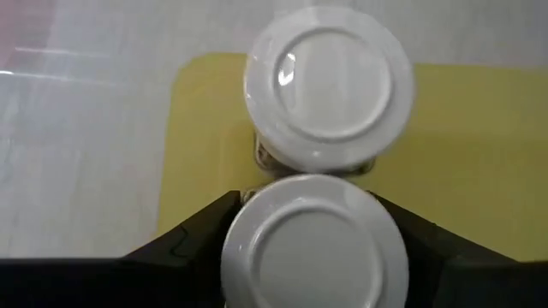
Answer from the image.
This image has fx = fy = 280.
Input: Q: how far are the fingertips from the white-lidded jar located at <312, 251>?
a: 7 centimeters
b: 4 centimeters
c: 11 centimeters
Output: b
